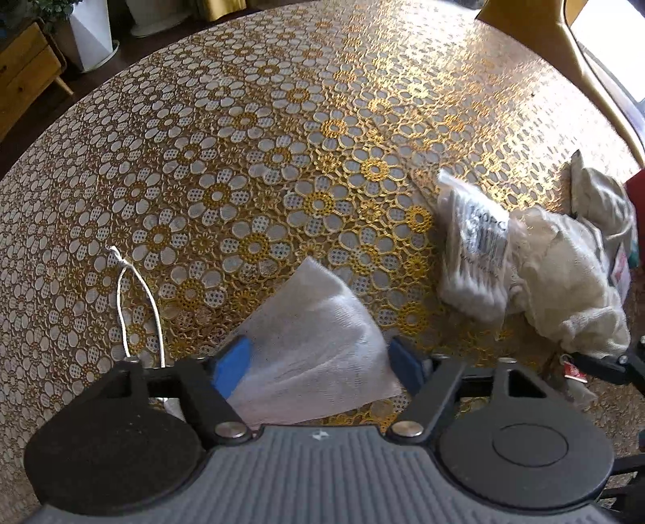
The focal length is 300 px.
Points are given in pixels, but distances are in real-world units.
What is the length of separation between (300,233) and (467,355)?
0.433 ft

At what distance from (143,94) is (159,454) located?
0.295 metres

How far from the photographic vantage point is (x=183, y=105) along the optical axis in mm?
211

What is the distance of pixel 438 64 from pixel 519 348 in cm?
28.4

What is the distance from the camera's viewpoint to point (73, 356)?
152mm

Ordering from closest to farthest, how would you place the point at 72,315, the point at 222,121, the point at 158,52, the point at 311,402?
the point at 311,402
the point at 72,315
the point at 222,121
the point at 158,52

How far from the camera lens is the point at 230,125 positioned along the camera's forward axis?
207 mm

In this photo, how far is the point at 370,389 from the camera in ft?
0.454

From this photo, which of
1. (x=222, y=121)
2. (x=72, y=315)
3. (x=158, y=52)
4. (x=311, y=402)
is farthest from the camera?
(x=158, y=52)

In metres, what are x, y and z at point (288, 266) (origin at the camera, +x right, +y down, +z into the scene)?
(-0.019, -0.001, 0.180)

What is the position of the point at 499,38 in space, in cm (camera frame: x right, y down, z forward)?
(27.4, -35.0, 29.5)

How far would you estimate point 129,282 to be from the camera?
170mm

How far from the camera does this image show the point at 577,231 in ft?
0.521

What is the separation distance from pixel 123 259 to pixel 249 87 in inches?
6.73

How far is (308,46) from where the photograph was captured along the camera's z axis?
9.47 inches

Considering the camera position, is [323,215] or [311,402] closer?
[311,402]

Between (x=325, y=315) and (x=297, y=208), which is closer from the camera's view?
(x=325, y=315)

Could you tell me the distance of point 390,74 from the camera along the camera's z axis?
0.235 metres

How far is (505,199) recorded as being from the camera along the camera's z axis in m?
0.207

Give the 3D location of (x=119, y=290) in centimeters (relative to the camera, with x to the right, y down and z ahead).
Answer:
(-13.3, 1.5, 16.8)

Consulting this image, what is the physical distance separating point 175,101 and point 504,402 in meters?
0.292

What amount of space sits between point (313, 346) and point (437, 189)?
0.469ft

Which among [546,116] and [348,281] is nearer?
[348,281]
